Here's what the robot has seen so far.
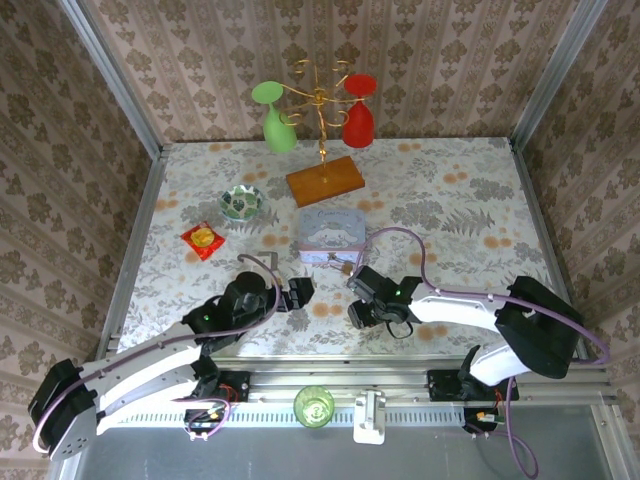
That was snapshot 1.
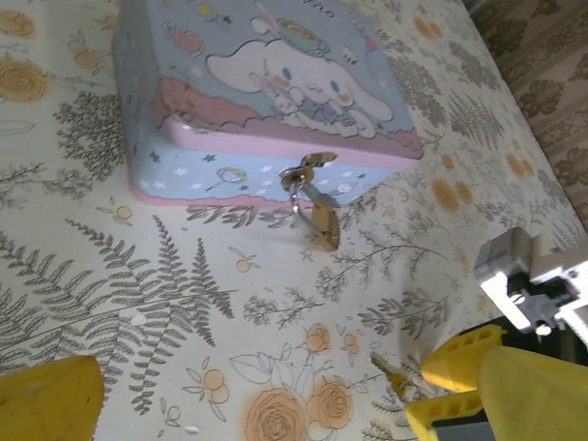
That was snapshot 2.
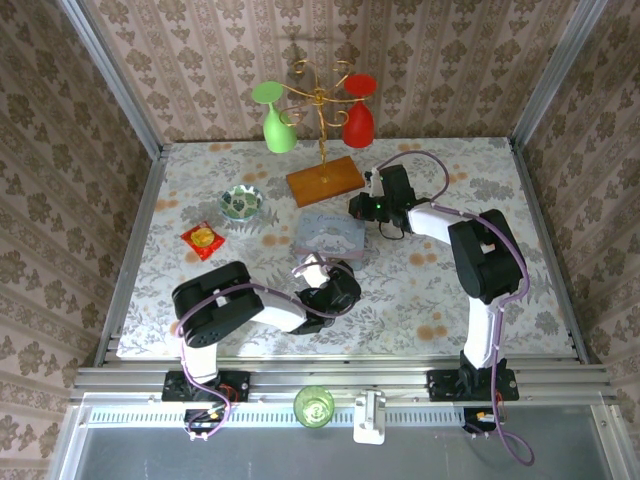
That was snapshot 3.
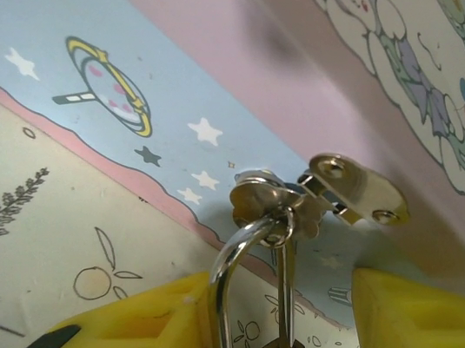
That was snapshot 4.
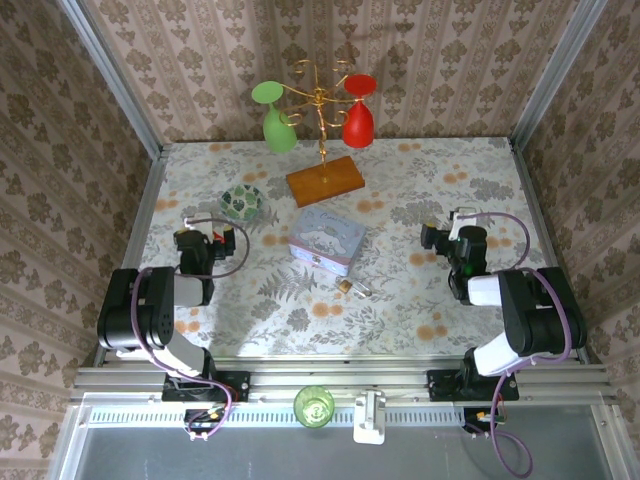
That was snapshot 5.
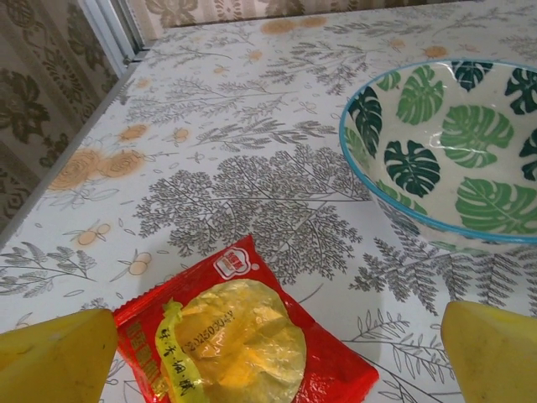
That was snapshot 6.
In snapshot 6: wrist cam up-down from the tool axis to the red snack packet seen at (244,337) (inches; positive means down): 1.5
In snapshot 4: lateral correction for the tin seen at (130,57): left
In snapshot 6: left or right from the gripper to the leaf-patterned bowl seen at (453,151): right
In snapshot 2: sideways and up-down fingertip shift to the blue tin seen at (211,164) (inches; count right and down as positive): (-1.5, -0.8)
